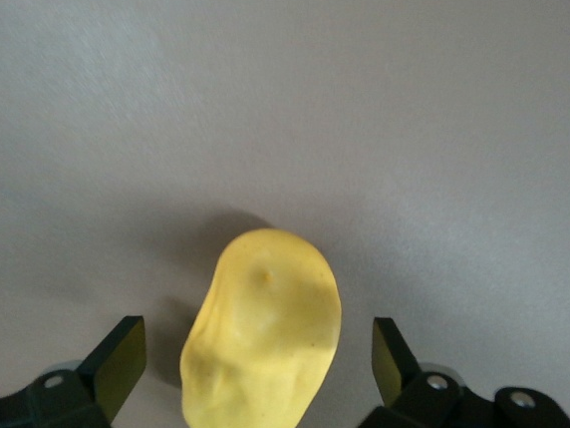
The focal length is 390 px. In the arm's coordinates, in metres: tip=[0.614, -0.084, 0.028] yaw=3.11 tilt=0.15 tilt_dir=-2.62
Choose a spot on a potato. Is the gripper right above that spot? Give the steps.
Potato: pixel (261, 338)
Spot straight below the gripper: (259, 342)
Error right in the picture ≈ 0.000 m
Error up in the picture ≈ 0.011 m
Picture right, in the arm's axes = (cos(yaw), sin(yaw)) = (cos(3.11), sin(3.11)) = (-1.000, 0.032)
Picture up, in the arm's axes = (-sin(yaw), cos(yaw)) = (-0.032, -1.000)
Move = error right × picture right + error up × picture up = 0.000 × (-1.000, 0.032) + 0.011 × (-0.032, -1.000) = (0.000, -0.011) m
Goal = tip + move = (0.614, -0.084) + (0.000, -0.011) = (0.614, -0.095) m
Length of the move = √(0.000² + (-0.011)²) = 0.011 m
Lined up (within 0.02 m)? 0.011 < 0.02, so yes
